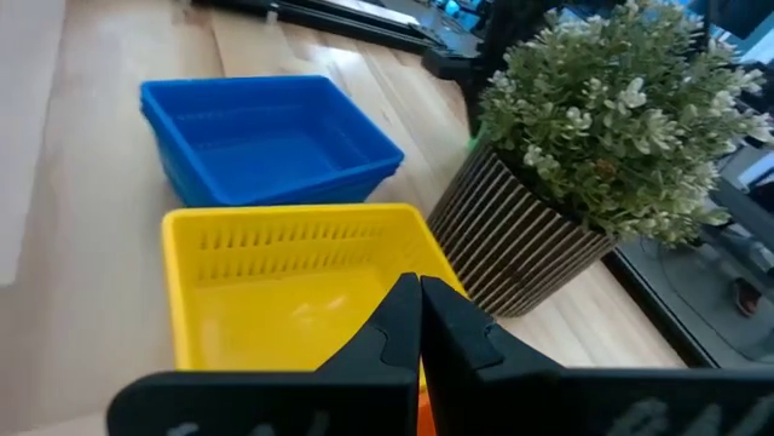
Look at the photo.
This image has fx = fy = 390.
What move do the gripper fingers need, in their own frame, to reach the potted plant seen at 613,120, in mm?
Right 115 millimeters, up 32 millimeters and forward 124 millimeters

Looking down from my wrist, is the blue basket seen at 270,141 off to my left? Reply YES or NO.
YES

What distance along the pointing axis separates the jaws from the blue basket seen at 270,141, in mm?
About 261 millimeters

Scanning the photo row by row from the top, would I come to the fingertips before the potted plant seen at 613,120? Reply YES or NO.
NO

